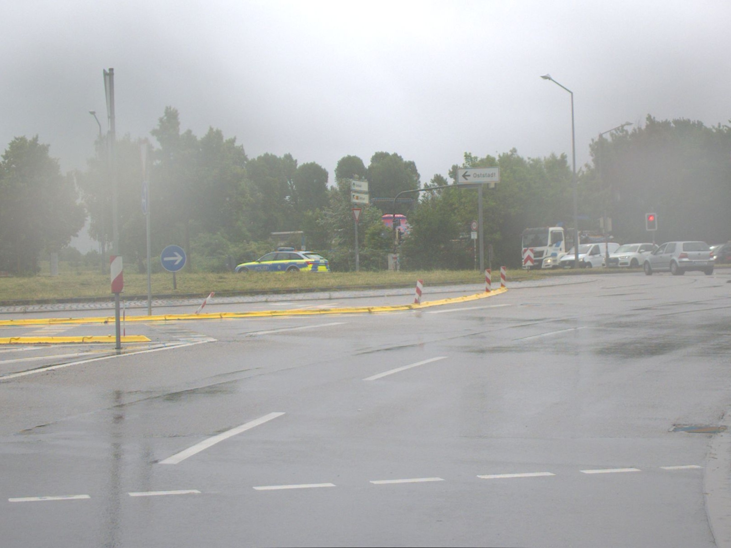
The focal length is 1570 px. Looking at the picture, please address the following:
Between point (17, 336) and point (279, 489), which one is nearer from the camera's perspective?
point (279, 489)

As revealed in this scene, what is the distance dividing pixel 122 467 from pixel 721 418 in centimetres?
1007

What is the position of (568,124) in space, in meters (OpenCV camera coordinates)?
(5.90, -4.31, 45.38)

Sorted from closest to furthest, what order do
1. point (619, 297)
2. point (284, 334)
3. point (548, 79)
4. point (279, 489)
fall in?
point (279, 489)
point (284, 334)
point (619, 297)
point (548, 79)

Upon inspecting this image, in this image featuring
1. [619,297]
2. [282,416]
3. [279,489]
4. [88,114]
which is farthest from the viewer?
[619,297]

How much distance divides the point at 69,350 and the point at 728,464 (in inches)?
468

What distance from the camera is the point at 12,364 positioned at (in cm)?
1878

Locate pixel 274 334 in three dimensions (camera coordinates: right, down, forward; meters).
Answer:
(-1.36, 0.89, 23.33)

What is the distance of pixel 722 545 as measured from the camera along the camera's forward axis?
7.86 meters

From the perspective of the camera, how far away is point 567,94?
44.9 meters

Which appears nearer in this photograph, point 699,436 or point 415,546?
point 415,546

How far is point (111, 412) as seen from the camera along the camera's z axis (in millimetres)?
20859

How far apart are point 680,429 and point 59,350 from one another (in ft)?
34.3

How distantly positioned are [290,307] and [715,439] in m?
19.9

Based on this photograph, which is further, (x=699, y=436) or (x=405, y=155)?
(x=405, y=155)

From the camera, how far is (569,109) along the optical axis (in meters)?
45.2

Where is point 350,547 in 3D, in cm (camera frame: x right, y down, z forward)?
(-7, 135, 779)

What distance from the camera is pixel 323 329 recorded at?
24.4 meters

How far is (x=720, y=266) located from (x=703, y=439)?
53.2m

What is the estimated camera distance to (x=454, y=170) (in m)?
45.7

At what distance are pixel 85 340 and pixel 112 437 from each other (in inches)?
67.7

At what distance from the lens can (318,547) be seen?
25.2 ft

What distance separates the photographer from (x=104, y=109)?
68.2 ft
